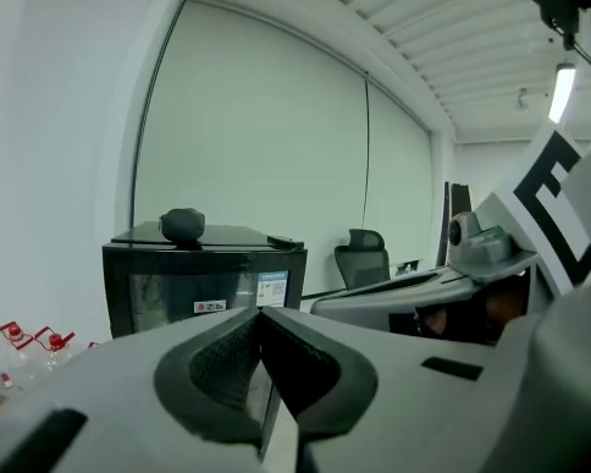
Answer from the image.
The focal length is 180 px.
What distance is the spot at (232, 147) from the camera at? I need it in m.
0.926 metres
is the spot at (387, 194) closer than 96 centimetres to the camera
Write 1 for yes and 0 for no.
0
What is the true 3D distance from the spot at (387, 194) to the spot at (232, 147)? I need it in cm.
161.5 centimetres
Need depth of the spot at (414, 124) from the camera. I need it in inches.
85.2 inches
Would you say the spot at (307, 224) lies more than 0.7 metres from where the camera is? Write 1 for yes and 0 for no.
1
